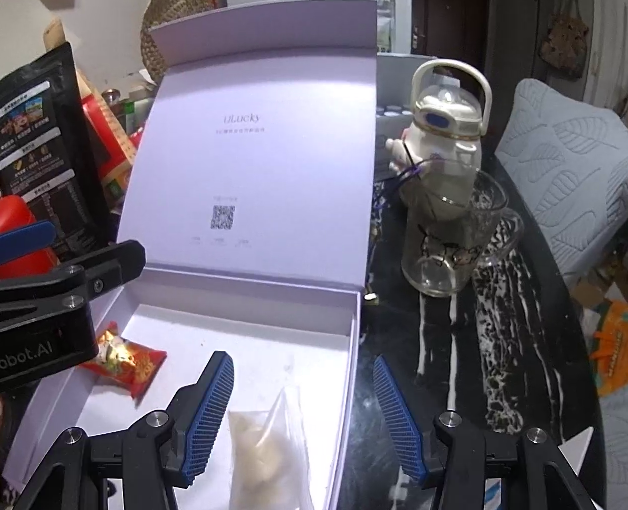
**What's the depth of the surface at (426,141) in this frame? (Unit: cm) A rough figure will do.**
about 31 cm

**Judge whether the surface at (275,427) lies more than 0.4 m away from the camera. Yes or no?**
no

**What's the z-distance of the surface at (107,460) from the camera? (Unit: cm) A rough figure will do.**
about 6 cm

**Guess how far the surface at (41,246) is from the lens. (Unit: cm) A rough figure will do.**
about 14 cm

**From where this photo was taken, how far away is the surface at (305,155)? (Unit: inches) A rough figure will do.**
about 9 in

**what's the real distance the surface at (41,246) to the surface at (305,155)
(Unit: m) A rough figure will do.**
about 0.20 m

